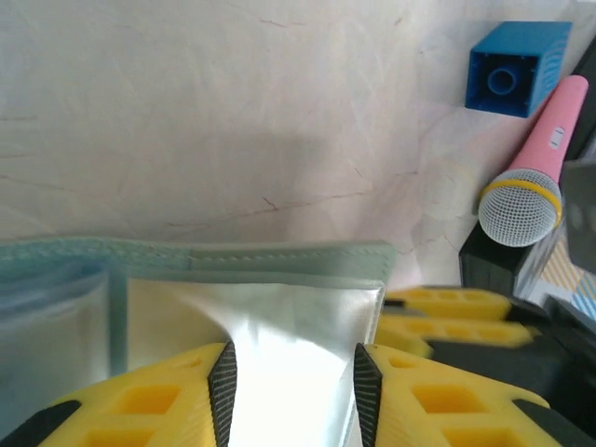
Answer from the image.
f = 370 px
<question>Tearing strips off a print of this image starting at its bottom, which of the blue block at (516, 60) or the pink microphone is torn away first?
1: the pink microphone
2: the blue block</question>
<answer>1</answer>
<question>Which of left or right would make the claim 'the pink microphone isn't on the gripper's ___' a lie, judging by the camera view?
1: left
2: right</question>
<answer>2</answer>
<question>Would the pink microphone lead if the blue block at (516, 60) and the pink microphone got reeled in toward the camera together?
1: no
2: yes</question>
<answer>1</answer>
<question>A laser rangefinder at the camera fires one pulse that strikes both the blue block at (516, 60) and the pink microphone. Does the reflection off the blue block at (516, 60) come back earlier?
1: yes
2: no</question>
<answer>1</answer>
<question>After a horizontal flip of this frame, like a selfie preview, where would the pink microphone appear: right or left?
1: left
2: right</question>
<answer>1</answer>
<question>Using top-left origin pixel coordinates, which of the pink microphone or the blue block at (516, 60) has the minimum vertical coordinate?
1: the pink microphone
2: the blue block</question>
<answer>2</answer>
